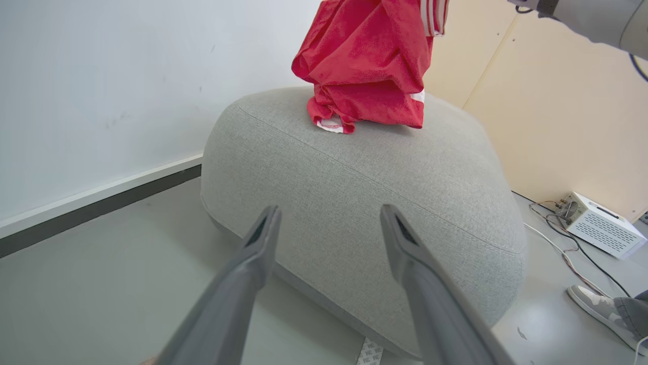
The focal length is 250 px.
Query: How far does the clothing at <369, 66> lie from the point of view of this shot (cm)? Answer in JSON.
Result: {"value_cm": 34.9}
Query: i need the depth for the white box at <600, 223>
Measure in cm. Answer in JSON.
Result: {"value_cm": 108.3}
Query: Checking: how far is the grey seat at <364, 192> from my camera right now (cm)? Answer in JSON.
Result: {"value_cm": 33.9}
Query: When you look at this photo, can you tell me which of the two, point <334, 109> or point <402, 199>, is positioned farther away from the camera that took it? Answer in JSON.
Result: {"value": "point <334, 109>"}
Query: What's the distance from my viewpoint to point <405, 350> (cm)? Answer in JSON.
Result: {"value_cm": 39.1}
